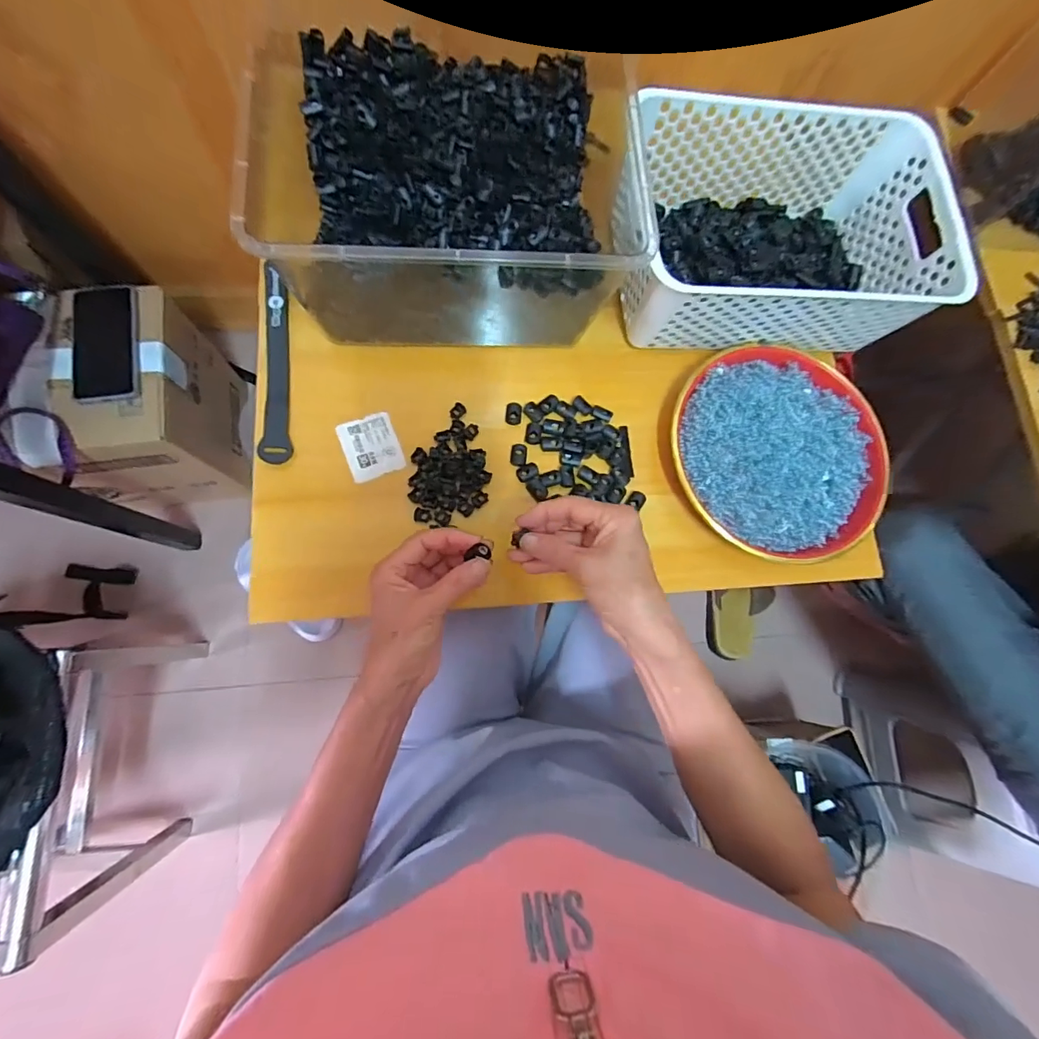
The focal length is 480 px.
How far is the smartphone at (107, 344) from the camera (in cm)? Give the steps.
Edge pixels: (102, 288), (104, 400)
Actual size across the line of sight ~ 14.7 cm
Size in the image = sqrt((104 - 102)**2 + (400 - 288)**2) = 112 px
Distance = focal length * actual size / size in the image = 480 * 14.7 / 112 = 63.0 cm
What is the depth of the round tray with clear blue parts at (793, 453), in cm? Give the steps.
Edge pixels: (670, 450), (887, 450)
Actual size across the line of sight ~ 21.1 cm
Size in the image = 887 - 670 = 217 px
Distance = focal length * actual size / size in the image = 480 * 21.1 / 217 = 46.7 cm
